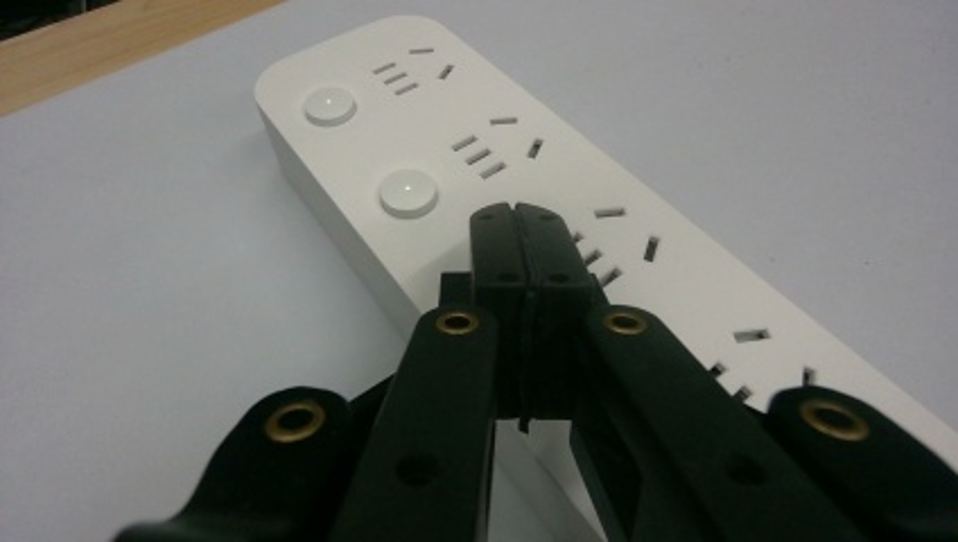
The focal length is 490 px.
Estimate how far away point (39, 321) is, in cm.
14.2
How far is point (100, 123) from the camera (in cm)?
18.8
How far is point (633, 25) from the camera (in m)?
0.225
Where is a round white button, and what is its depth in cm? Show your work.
Pixel: (407, 188)
Endpoints: (380, 194), (437, 194)
Apparent size = 437 - 380 = 57 px
True size ~ 1.4 cm
Depth = focal length * true size / apparent size = 490 * 1.4 / 57 = 12.0 cm
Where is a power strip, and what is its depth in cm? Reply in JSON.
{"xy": [414, 138], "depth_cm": 13.6}
